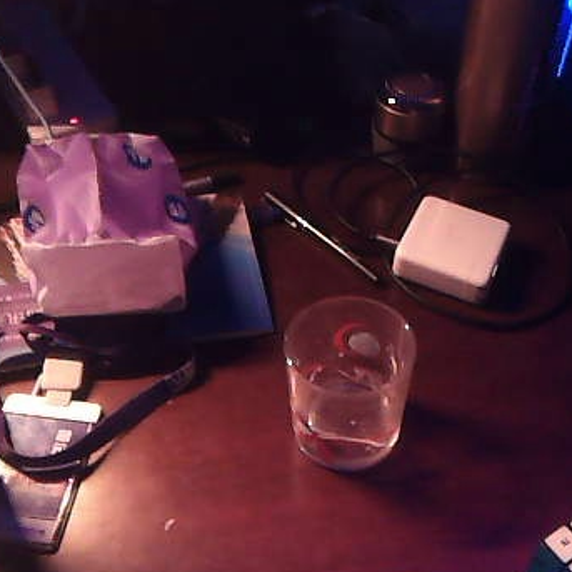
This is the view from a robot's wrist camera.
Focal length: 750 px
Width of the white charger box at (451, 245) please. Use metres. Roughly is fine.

0.08 m.

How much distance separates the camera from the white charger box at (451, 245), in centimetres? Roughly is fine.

60 cm.

